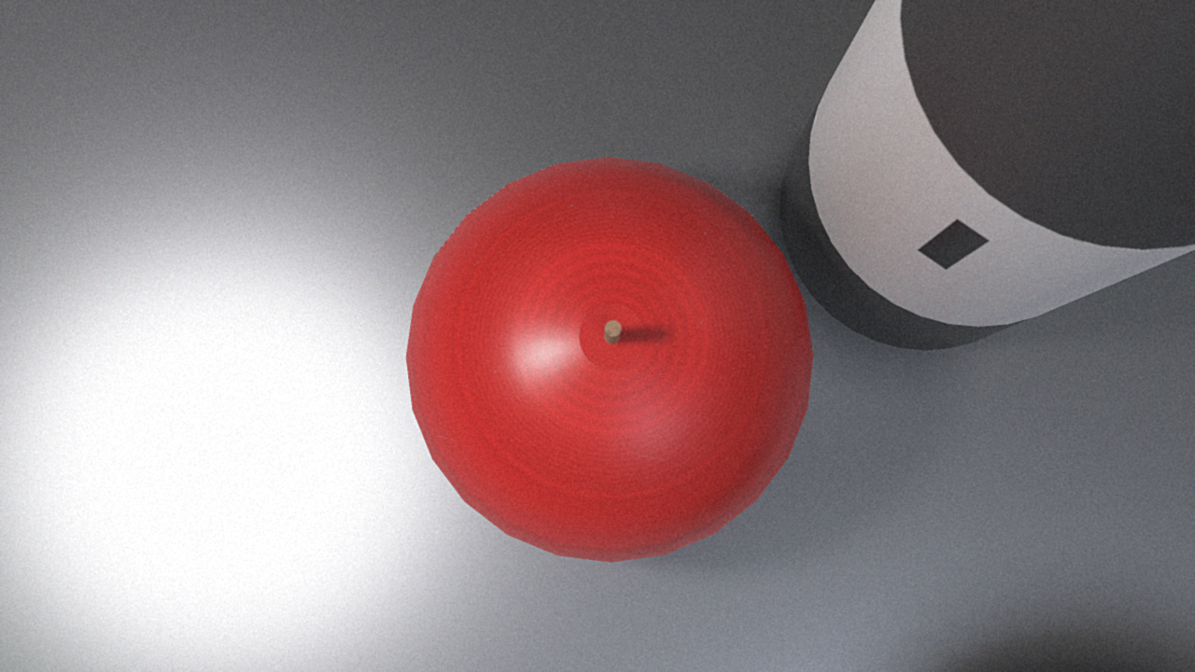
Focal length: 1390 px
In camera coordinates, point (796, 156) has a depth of 27 cm.
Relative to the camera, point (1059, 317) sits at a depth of 29 cm.
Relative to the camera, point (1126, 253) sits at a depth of 18 cm.
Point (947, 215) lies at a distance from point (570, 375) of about 6 cm.
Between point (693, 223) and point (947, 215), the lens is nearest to point (947, 215).
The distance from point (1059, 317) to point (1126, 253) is 12 cm.
